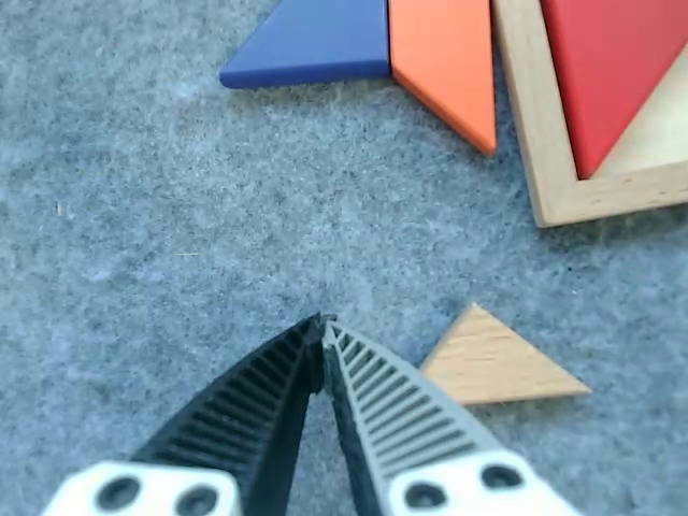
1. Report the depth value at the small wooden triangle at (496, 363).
11.5 centimetres.
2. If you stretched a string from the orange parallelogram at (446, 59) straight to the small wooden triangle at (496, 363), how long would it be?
7.5 centimetres.
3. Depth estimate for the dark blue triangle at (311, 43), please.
12.6 centimetres.
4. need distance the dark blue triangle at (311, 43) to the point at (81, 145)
7.2 centimetres.
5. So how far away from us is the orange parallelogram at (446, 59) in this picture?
12.0 centimetres.
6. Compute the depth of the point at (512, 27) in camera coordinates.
11.8 centimetres.
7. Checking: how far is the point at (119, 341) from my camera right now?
13.5 centimetres.
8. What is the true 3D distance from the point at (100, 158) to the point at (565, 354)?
13.6 centimetres.
